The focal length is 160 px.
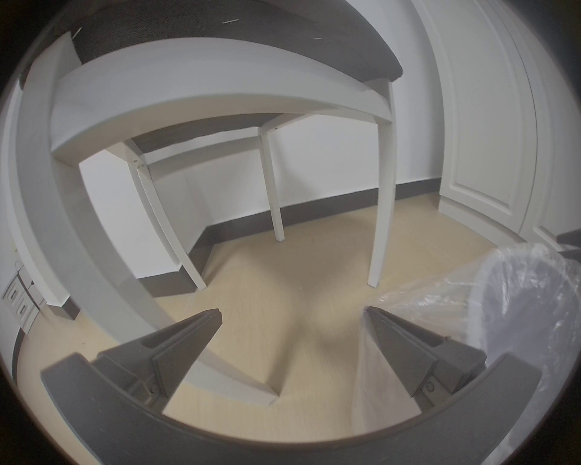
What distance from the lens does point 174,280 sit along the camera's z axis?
0.39 meters

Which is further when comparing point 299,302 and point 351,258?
point 351,258

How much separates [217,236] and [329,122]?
0.68 meters

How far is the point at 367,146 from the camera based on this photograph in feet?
1.97

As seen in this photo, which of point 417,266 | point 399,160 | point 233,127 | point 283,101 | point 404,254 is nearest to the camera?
point 283,101

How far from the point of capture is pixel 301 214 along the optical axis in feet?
2.26

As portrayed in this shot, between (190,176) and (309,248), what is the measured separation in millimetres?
530

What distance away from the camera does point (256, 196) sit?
2.034ft

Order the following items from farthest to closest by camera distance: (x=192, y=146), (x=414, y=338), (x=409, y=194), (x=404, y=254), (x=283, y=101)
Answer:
(x=409, y=194) > (x=192, y=146) > (x=404, y=254) > (x=283, y=101) > (x=414, y=338)

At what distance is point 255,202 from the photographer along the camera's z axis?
63.1 centimetres

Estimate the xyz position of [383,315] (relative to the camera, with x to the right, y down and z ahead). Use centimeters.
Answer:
(5.1, 4.5, 7.0)

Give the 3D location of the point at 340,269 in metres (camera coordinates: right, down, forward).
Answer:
(0.143, 0.102, 0.424)

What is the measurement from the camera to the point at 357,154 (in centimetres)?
61.0

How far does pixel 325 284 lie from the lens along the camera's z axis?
38.9 cm

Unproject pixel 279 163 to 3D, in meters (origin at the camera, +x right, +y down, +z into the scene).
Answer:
(-0.043, -0.272, 0.578)

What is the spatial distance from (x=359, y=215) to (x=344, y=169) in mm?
217

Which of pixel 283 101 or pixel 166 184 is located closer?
pixel 283 101

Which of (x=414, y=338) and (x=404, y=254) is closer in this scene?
(x=414, y=338)

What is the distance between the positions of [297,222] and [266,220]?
14.0cm

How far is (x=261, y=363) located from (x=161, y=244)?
37.7cm

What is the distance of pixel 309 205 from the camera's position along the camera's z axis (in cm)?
67.7

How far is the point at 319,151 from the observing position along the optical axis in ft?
1.91

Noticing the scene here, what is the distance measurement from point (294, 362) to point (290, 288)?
186 millimetres
